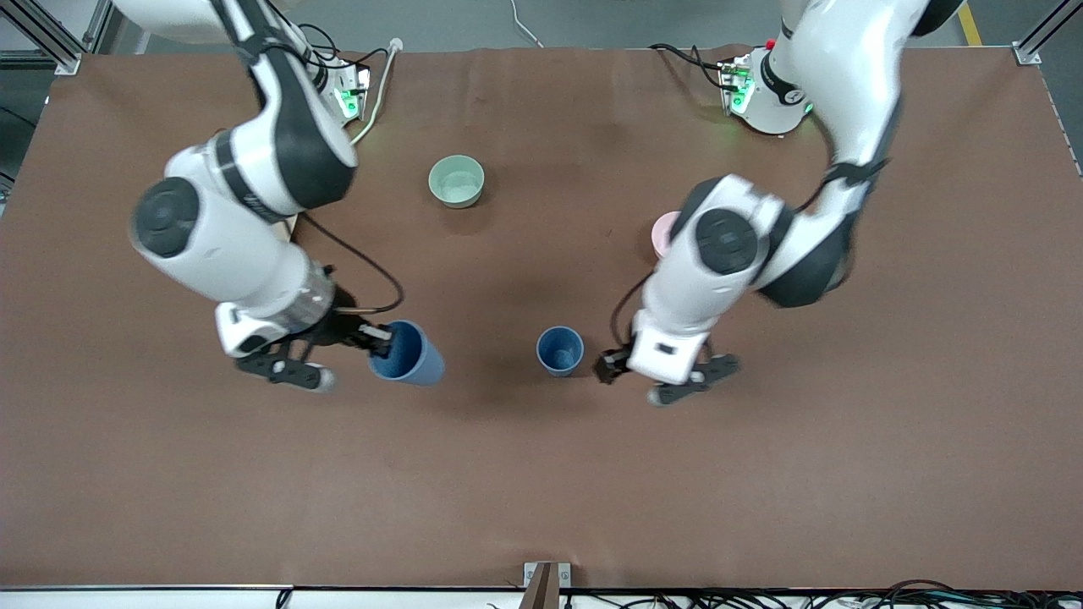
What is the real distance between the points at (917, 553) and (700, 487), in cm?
37.9
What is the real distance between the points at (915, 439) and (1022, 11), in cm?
257.6
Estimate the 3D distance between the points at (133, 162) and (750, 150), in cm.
141.4
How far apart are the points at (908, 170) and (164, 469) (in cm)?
165.2
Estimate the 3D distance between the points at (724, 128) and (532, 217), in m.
0.498
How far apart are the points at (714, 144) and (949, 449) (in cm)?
76.6
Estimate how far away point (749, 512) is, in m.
0.992
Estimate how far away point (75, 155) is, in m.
1.294
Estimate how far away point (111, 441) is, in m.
1.062
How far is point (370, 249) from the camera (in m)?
1.195
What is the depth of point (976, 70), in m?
1.341
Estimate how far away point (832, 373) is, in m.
1.082
